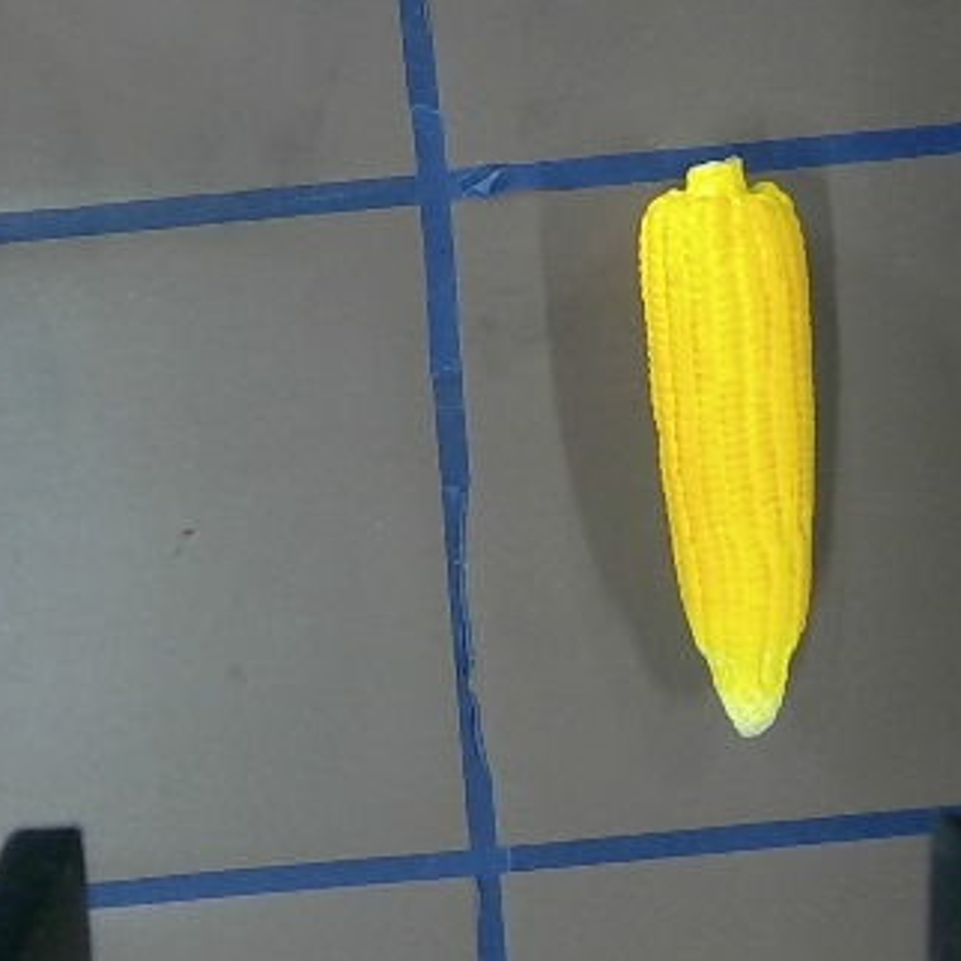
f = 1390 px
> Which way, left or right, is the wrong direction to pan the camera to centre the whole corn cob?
left
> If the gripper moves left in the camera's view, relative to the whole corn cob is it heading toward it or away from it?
away from it
